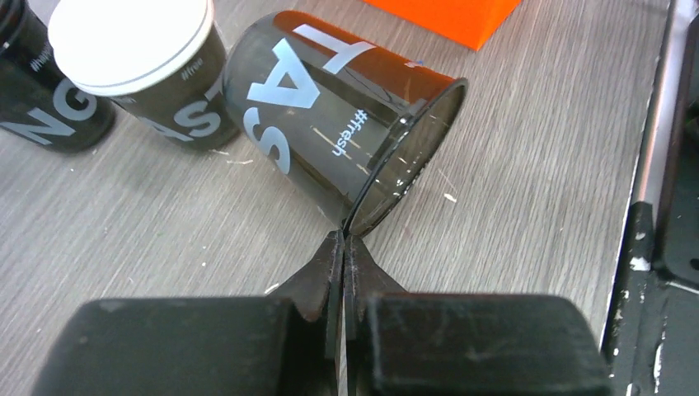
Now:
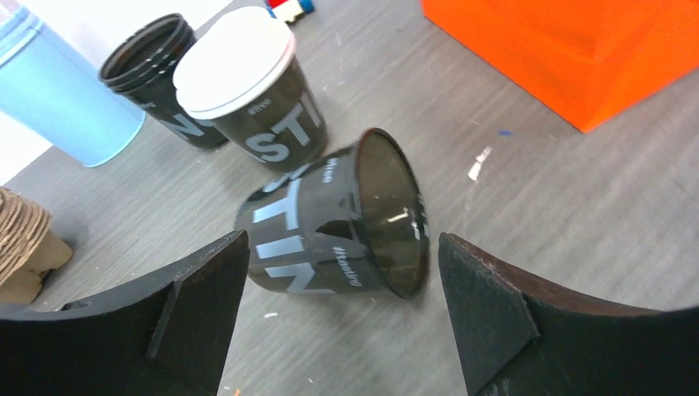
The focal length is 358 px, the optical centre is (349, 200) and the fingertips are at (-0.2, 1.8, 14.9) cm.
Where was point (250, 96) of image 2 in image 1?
[185, 56]
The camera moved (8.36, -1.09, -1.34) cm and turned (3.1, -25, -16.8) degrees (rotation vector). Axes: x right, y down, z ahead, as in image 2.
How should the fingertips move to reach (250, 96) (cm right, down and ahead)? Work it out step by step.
Same point in image 1: (185, 56)
Lens distortion: small
With the camera's turn undone = (185, 56) rotated by (-3.1, 25, 16.8) degrees = (391, 71)
Shift in x = 391 − 250 = 141 px
Pixels from centre = 391 − 349 = 42 px
Depth = (focal length × move right − pixels from centre × move ahead) ÷ shift = (358 × 8.36 − 42 × (-1.34)) ÷ 141 = (2992.88 − (-56.28)) ÷ 141 = 3049.16 ÷ 141 = 21.6 cm
Right of the camera = (x − centre x) × depth ÷ focal length = (250 − 349) × 21.6 ÷ 358 = -6.0 cm
Down from the camera = (y − centre y) × depth ÷ focal length = (96 − 200) × 21.6 ÷ 358 = -6.3 cm
From the fingertips = (right, down, depth) − fingertips = (-6.0, -6.3, 21.6) − (-0.2, 1.8, 14.9) = (-5.8, -8.1, 6.7) cm
Between the fingers? no
